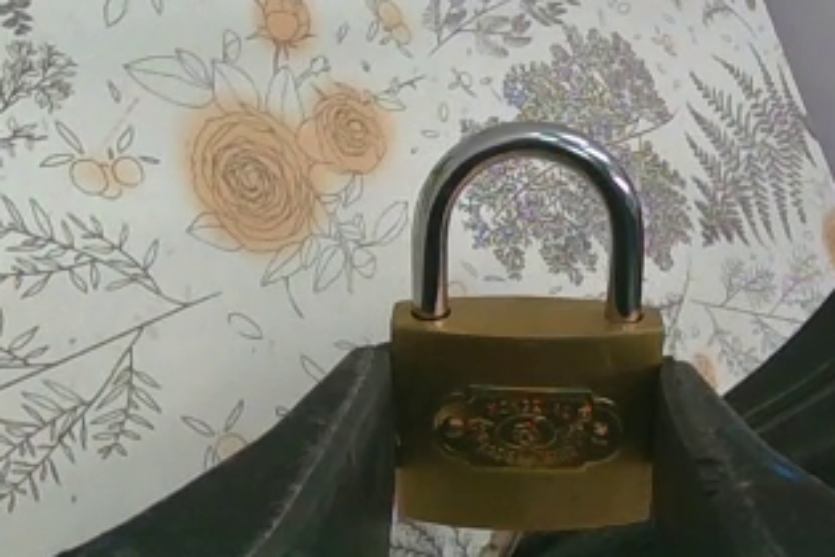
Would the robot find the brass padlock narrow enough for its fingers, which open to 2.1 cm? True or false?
False.
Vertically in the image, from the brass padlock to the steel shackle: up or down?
Up.
